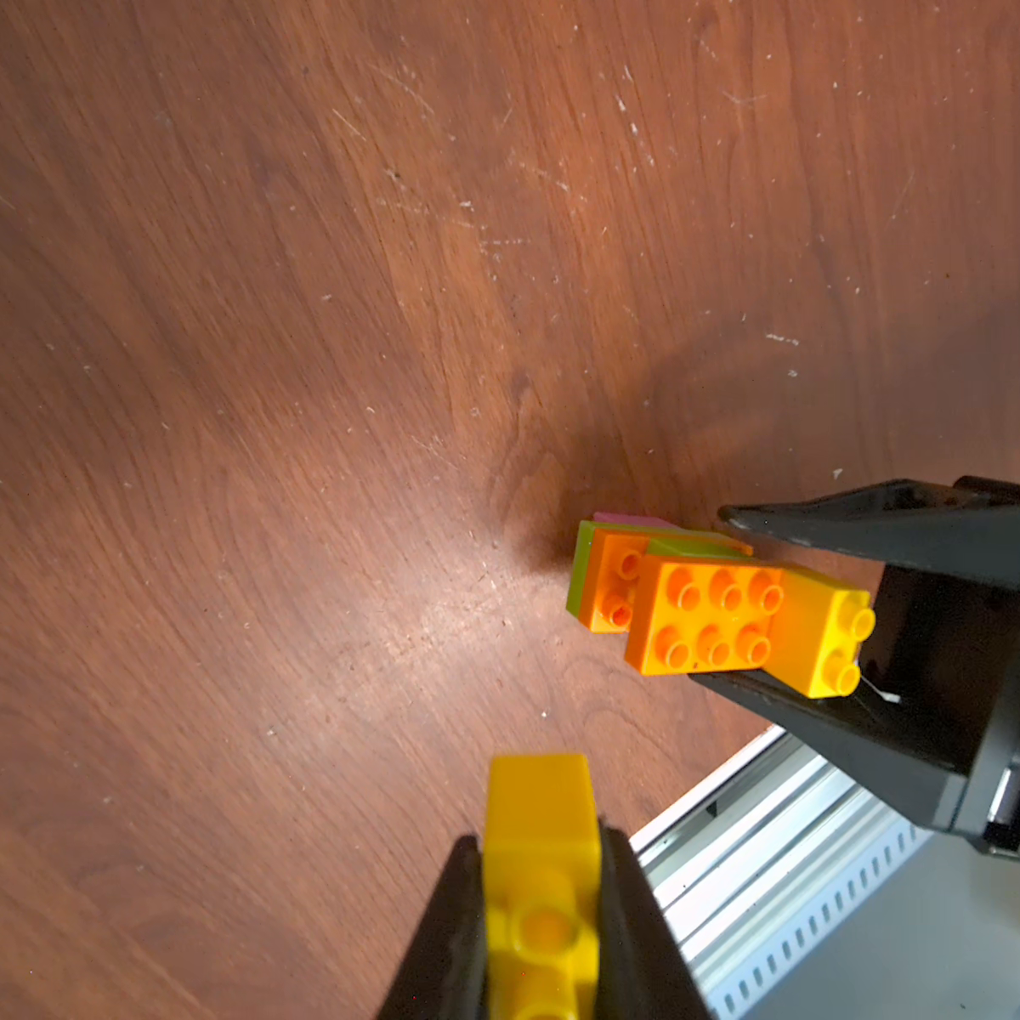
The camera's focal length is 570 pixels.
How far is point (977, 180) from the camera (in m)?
0.27
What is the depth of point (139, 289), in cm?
15.3
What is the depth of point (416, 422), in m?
0.19
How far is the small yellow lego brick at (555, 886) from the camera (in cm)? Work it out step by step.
Physical size: about 1.4 cm
Opposite edges: (483, 886), (598, 886)
Size in pixels = 598 - 483 = 115 px
Depth = focal length * physical size / size in pixels = 570 * 1.4 / 115 = 6.9 cm
